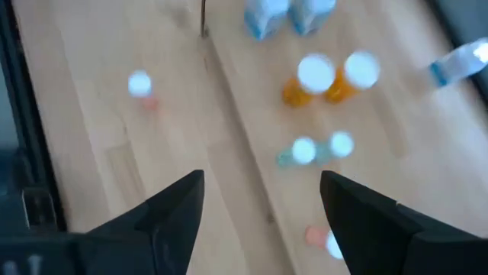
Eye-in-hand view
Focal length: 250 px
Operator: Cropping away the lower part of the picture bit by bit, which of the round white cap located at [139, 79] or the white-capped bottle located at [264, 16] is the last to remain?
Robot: the white-capped bottle
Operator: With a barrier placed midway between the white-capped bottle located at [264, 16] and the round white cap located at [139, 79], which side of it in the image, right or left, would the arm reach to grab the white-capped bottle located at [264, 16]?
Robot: right
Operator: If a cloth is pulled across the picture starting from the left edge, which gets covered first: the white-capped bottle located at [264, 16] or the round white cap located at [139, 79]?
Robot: the round white cap
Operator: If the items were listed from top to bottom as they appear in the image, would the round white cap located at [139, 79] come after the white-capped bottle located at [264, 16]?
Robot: yes
